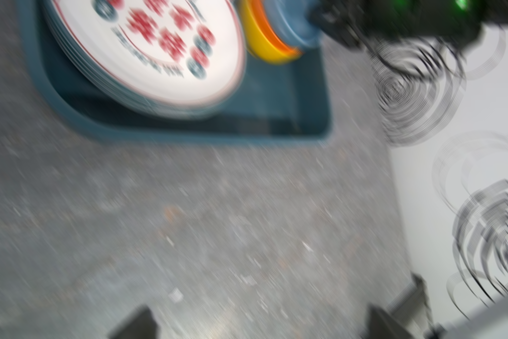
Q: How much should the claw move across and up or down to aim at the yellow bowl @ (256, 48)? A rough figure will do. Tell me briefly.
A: 3 millimetres to the left and 89 millimetres up, roughly.
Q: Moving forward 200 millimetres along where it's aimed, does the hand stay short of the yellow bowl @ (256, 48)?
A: yes
